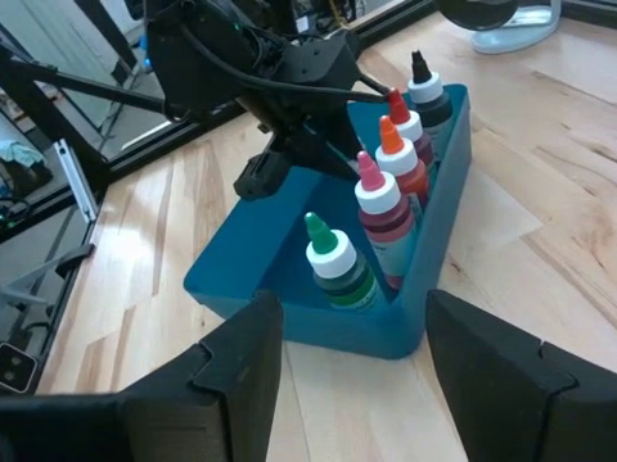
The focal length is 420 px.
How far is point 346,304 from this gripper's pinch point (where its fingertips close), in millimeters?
153

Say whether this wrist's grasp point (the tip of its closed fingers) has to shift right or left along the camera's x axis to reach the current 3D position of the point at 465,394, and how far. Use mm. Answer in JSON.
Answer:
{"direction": "right", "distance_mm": 19}

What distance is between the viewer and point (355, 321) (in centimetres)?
25.6

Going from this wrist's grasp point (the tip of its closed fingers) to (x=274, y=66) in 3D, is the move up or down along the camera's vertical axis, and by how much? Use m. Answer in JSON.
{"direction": "up", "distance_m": 0.154}

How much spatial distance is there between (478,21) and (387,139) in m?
0.316

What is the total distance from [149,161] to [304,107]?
0.520m

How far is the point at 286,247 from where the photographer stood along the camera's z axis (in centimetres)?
42.7

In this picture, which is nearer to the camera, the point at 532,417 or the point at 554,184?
the point at 532,417

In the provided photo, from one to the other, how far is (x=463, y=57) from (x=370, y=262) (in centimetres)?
36.3

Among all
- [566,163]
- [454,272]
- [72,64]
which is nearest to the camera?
[454,272]

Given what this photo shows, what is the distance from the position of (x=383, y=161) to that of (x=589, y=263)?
0.511 ft

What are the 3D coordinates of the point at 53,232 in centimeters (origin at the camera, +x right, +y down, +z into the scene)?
(-48.2, 0.4, 79.1)

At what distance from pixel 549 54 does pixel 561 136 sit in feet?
0.543

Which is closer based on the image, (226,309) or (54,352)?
(226,309)

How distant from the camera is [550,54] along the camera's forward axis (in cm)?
47.6

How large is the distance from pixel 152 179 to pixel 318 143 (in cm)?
43.7

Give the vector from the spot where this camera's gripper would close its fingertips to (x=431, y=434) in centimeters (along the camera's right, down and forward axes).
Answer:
(6.0, 10.1, 13.4)

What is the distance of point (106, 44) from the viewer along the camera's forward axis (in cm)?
454.1

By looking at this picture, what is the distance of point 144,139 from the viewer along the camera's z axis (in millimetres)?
817

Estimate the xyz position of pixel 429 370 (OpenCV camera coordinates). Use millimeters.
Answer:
(80, 91, 270)

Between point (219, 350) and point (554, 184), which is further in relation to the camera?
point (554, 184)

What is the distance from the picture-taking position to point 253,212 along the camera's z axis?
0.403 m

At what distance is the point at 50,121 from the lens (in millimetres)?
695

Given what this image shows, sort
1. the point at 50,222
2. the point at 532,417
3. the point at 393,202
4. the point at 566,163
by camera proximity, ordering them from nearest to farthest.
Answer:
the point at 532,417
the point at 393,202
the point at 566,163
the point at 50,222

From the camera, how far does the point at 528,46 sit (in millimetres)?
508

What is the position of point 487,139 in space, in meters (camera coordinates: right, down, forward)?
(0.180, -0.092, 0.415)

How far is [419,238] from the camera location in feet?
0.883
